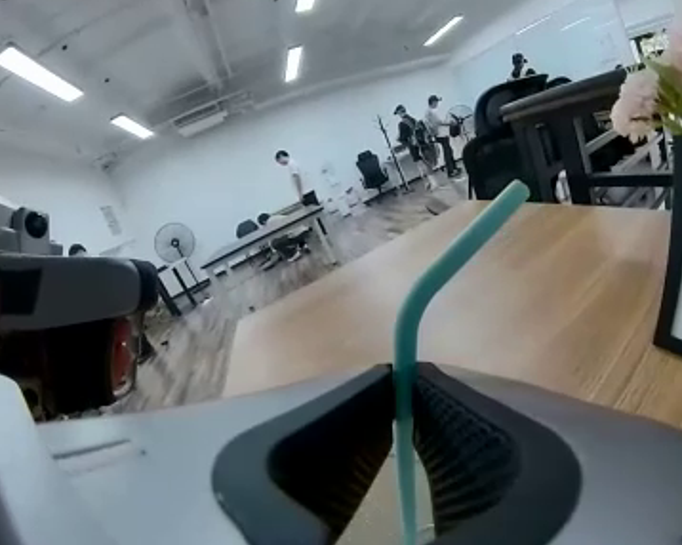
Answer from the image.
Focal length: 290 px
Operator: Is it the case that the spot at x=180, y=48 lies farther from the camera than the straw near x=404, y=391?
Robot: yes
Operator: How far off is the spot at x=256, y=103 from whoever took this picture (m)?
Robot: I'd say 4.839 m.
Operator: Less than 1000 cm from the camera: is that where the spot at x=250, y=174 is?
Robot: yes
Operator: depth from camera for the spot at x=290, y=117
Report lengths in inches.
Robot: It's about 200.9 in away.
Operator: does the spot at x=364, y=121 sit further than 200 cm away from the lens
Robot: yes
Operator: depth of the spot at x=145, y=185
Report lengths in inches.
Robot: 201.3 in.
